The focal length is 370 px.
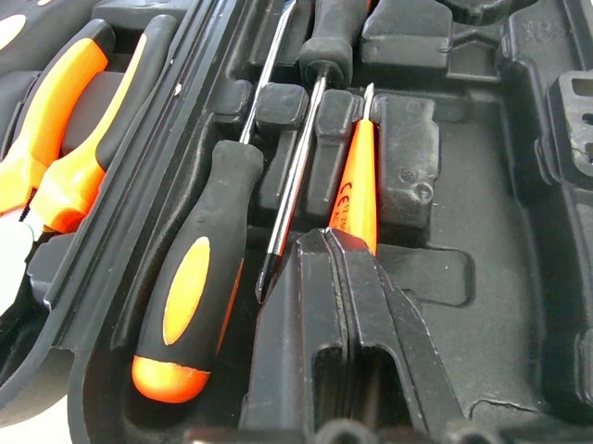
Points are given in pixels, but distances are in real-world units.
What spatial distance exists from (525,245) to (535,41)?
0.080 m

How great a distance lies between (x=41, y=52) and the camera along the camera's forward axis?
0.531 feet

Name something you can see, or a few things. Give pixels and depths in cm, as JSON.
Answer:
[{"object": "short all-orange screwdriver", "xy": [354, 191], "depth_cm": 11.7}]

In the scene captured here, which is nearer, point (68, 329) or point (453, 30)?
point (68, 329)

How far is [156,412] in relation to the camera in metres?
0.103

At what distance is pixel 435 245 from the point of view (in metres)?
0.125

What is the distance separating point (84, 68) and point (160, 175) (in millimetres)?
79

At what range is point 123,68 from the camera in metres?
0.167

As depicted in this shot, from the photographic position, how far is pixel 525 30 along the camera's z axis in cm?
14.2

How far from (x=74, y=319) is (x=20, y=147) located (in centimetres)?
7.4

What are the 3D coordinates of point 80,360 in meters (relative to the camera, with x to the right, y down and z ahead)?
(-0.057, 0.036, 0.096)

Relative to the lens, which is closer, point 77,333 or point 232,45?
point 77,333

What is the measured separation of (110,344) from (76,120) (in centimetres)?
9.6

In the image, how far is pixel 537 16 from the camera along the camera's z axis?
0.145 m

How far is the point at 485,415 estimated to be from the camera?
0.102 metres

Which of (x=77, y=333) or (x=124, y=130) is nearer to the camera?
(x=77, y=333)

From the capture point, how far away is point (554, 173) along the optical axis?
4.48 inches

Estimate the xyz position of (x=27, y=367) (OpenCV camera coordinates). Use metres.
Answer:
(-0.072, 0.039, 0.096)
